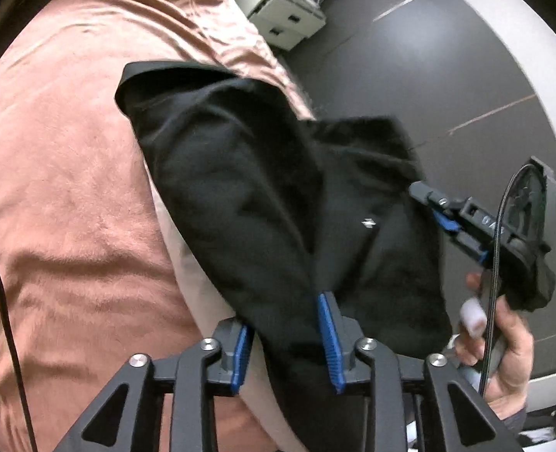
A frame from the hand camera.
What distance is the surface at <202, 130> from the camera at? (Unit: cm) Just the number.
11.4
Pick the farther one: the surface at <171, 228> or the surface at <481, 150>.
surface at <481, 150>
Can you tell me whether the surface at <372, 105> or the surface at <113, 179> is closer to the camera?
surface at <113, 179>
